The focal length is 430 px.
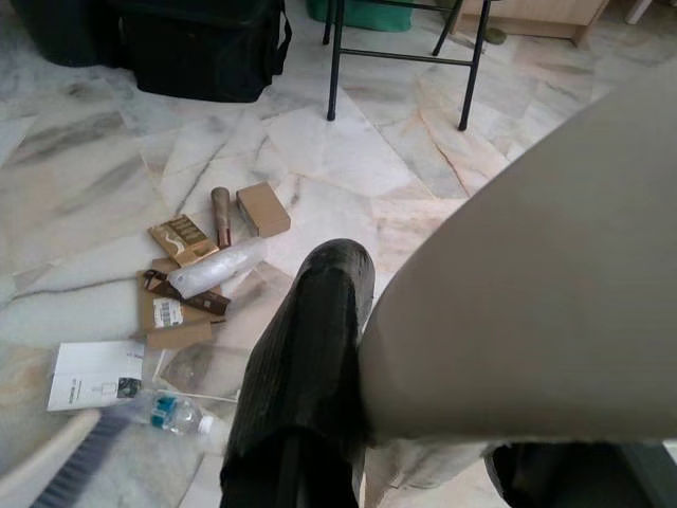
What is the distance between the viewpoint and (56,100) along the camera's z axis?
108.3 centimetres

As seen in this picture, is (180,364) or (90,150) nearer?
(180,364)

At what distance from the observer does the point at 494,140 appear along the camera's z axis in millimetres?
1262

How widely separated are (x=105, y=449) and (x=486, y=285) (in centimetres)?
77.9

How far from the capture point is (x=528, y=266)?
0.06 metres

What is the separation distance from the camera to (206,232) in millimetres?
923

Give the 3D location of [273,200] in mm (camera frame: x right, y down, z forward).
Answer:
(-148, -112, 954)

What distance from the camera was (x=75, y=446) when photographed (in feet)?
2.14

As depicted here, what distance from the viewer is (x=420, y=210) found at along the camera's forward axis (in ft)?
3.48

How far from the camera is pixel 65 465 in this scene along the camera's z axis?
2.119 ft

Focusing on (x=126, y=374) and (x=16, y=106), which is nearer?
(x=126, y=374)

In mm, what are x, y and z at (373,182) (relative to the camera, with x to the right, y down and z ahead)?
(85, -173, 1090)

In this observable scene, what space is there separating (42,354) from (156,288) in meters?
0.21

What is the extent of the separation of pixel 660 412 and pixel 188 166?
42.39 inches

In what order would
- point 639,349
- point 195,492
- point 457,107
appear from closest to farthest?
point 639,349
point 195,492
point 457,107

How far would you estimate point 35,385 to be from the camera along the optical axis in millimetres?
712

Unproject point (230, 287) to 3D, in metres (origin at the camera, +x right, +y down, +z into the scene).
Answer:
(-0.219, 0.072, 0.855)

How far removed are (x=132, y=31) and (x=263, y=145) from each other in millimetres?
405

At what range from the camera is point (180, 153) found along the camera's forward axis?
1.04 meters

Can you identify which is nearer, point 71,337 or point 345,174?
point 71,337

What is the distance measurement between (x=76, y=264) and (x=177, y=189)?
0.26m

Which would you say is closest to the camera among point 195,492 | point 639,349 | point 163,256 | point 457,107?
point 639,349

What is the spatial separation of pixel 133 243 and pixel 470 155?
89.2cm
